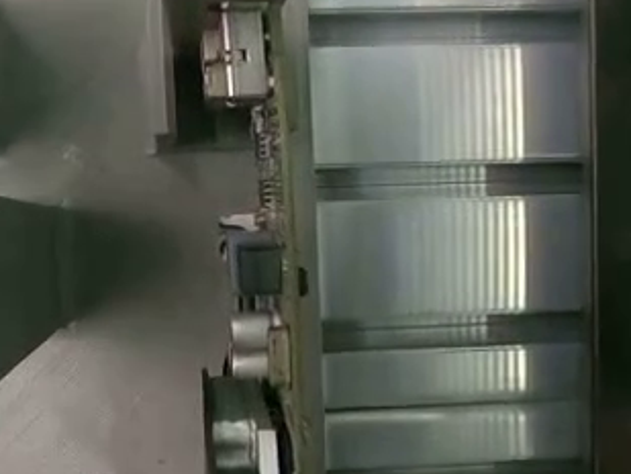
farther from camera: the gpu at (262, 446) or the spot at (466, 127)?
That's the spot at (466, 127).
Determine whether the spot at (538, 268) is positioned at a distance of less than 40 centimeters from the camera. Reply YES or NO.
YES.
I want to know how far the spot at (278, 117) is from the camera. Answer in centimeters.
About 12.9 centimeters.
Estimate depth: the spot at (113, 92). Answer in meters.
Somewhere near 0.197 meters.
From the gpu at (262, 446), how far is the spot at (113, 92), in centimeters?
Around 10.5 centimeters, point to point.
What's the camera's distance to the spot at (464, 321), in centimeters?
Somewhere near 22.0 centimeters.
